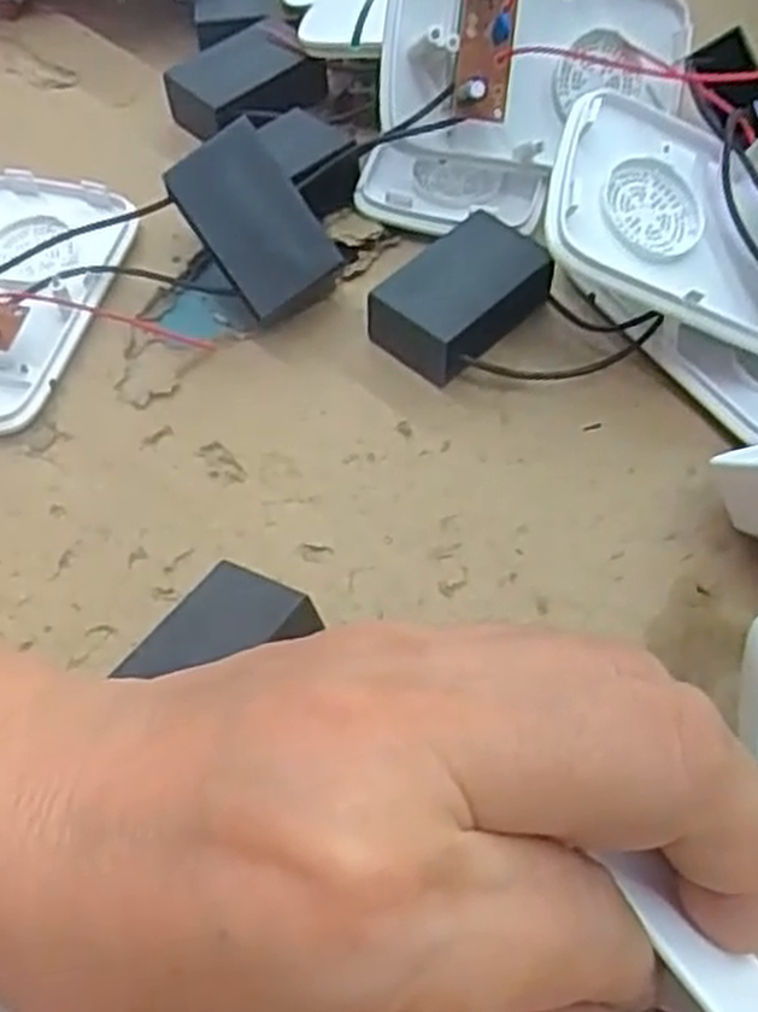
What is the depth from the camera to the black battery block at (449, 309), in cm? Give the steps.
Edges: (389, 353), (531, 237)
Real span parallel to the image plane ≈ 5.2 cm
Span in pixels = √((531 - 389)² + (353 - 237)²) = 183 px
Focal length ≈ 960 px
Distance from the camera = focal length × real span / span in pixels = 960 × 5.2 / 183 = 27.3 cm
